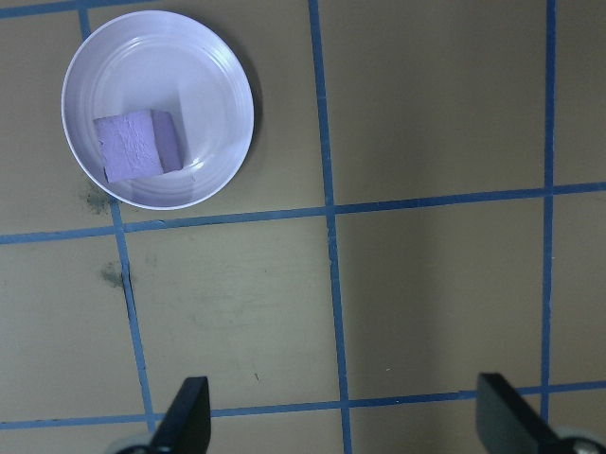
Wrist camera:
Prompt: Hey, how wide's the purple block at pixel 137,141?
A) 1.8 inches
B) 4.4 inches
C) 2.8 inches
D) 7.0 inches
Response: C) 2.8 inches

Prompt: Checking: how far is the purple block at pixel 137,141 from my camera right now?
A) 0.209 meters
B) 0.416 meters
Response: B) 0.416 meters

